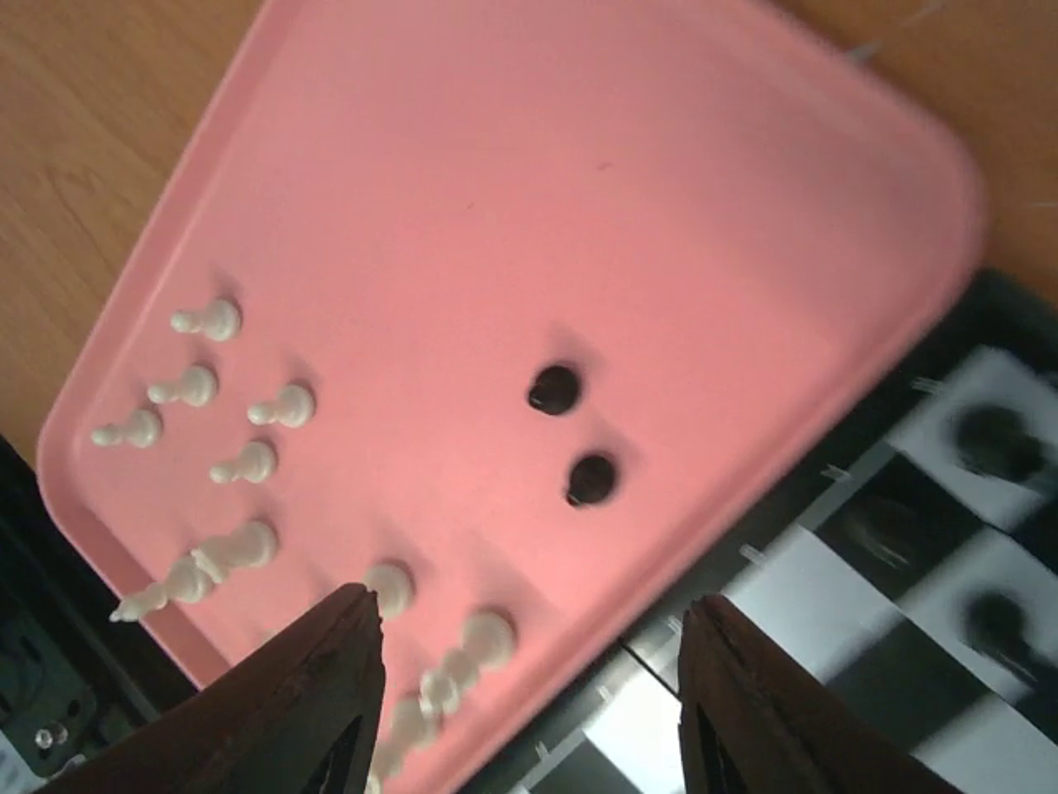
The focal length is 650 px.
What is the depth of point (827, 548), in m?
0.17
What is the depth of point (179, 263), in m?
0.25
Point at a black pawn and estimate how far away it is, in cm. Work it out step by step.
Location: (592, 475)
Endpoints: (591, 454), (591, 503)
Apparent span = 503 − 454 = 49 px
Actual span ≈ 1.5 cm
Distance from the camera = focal length × actual span / apparent span = 650 × 1.5 / 49 = 19.9 cm
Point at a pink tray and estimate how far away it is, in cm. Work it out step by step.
Location: (442, 199)
Endpoints: (232, 68), (709, 545)
Apparent span = √((709 − 232)² + (545 − 68)²) = 675 px
Actual span ≈ 22.3 cm
Distance from the camera = focal length × actual span / apparent span = 650 × 22.3 / 675 = 21.5 cm
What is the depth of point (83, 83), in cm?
25.9
